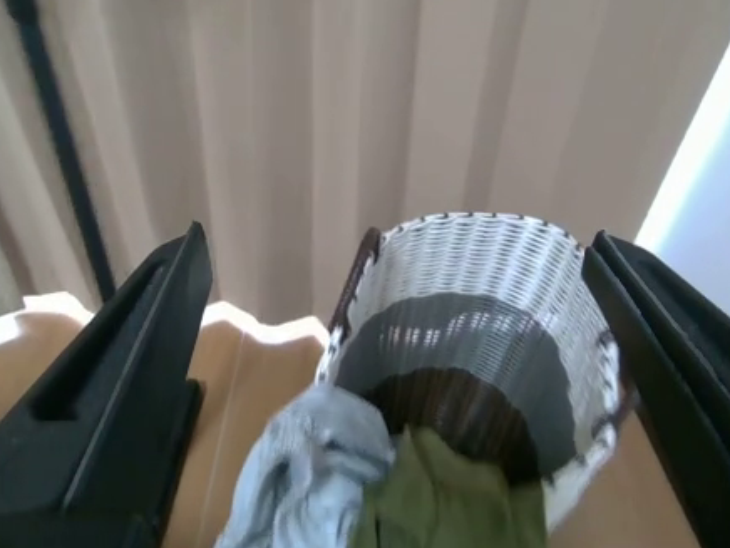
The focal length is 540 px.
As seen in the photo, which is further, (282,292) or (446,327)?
(282,292)

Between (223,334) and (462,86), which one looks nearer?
(462,86)

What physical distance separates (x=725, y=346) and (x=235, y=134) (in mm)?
867

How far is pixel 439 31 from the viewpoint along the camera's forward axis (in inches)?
31.23

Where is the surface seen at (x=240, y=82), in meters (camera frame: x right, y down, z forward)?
(-0.193, -0.298, 0.843)

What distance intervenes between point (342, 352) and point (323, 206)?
482 mm

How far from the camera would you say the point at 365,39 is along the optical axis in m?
0.801

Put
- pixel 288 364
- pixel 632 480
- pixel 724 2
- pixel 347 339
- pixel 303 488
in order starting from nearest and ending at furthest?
1. pixel 303 488
2. pixel 347 339
3. pixel 724 2
4. pixel 632 480
5. pixel 288 364

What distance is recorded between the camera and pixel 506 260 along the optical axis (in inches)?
32.30

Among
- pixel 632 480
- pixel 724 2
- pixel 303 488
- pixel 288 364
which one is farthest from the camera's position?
pixel 288 364

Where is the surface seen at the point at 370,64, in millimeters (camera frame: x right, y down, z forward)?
(10, -319, 825)

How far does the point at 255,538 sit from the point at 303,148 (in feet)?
2.164

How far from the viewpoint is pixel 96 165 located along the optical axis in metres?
0.943

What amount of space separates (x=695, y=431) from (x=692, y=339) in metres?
0.023

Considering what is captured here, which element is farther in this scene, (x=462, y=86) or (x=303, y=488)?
(x=462, y=86)

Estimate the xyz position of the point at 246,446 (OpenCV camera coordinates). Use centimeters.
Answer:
(-21.1, 31.0, 97.2)

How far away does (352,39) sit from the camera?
2.628 feet

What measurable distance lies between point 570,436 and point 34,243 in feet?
3.322

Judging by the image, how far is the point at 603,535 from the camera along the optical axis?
86.1 cm

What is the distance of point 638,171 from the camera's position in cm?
95.5

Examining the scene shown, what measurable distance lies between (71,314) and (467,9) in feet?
3.256

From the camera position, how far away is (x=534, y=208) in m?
1.001

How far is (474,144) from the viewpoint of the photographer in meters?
0.915
